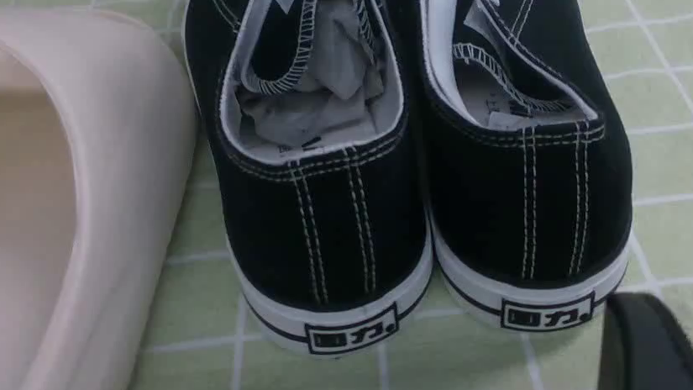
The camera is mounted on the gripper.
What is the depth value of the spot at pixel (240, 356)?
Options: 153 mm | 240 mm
240 mm
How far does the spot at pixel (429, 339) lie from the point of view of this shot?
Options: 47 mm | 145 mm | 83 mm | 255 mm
255 mm
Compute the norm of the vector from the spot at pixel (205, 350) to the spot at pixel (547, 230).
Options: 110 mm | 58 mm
110 mm
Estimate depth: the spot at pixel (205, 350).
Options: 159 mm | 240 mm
240 mm
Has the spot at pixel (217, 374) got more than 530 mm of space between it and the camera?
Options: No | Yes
No
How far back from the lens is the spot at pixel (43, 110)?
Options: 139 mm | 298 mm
298 mm
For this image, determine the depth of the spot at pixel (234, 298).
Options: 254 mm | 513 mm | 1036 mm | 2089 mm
254 mm
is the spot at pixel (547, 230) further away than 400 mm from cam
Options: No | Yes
No
